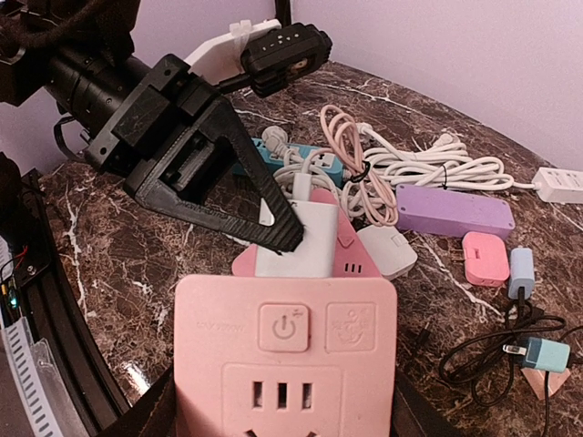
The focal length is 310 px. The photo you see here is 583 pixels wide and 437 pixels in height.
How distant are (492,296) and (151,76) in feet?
1.207

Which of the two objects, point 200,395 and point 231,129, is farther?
point 231,129

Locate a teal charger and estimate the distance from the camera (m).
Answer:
(540, 354), 0.182 m

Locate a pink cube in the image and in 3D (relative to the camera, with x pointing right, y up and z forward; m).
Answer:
(284, 350), at (0.000, -0.033, 0.073)

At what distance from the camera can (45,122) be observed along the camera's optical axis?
46.1 centimetres

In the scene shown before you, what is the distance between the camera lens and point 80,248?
0.366 metres

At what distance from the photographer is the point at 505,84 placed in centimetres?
44.6

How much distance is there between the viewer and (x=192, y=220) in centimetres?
14.6

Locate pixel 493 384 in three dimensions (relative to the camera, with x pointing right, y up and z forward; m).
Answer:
(0.205, -0.161, 0.227)

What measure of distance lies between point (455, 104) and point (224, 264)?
1.834 ft

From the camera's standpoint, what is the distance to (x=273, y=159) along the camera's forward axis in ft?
1.288

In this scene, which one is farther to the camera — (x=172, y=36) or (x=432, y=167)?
(x=172, y=36)

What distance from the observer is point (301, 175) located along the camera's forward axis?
0.177m

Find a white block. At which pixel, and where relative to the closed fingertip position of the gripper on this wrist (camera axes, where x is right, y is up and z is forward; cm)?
[305, 244], offset (1.1, 3.9, 6.7)

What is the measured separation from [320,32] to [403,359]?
276mm

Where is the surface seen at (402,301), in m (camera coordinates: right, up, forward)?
(0.122, -0.085, 0.298)

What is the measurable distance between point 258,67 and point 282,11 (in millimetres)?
743

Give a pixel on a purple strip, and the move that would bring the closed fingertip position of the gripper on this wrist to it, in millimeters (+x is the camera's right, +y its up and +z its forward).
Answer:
[453,211], offset (200, 61, 237)

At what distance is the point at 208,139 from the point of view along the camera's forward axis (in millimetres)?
143

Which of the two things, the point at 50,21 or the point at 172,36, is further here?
the point at 172,36

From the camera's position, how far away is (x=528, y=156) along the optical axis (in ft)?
1.444

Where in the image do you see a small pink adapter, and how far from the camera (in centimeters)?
[484, 256], 30.4 centimeters
